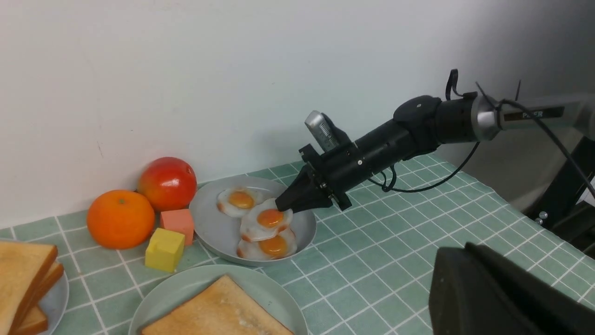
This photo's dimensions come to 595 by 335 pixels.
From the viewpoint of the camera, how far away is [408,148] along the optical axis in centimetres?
56.4

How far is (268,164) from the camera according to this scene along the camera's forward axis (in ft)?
2.48

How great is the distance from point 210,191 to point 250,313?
0.24m

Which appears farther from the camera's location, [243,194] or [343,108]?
[343,108]

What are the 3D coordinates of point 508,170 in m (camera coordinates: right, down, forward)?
(0.736, -0.008, 1.489)

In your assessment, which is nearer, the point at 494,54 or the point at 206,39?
the point at 206,39

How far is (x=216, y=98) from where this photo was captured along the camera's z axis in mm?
613

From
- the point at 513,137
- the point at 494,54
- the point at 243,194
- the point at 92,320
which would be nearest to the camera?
the point at 92,320

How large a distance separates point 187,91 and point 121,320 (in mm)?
300

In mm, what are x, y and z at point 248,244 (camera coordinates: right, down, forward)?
(-72, 100, 587)

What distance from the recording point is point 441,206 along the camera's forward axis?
80.0 centimetres

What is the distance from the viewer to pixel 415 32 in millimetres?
801

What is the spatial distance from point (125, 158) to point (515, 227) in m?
0.69

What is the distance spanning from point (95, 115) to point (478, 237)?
62.7cm

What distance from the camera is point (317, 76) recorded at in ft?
2.33

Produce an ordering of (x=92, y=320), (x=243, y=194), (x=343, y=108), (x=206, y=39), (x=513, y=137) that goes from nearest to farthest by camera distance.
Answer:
1. (x=92, y=320)
2. (x=206, y=39)
3. (x=243, y=194)
4. (x=343, y=108)
5. (x=513, y=137)

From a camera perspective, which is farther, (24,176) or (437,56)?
(437,56)

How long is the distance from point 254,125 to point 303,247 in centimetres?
21.9

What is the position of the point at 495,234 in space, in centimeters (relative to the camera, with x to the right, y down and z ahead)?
(34.6, 11.0, 74.8)

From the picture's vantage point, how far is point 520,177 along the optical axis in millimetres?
1599

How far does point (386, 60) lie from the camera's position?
2.612ft

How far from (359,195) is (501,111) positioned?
13.14 inches

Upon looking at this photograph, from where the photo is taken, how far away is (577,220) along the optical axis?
0.79m
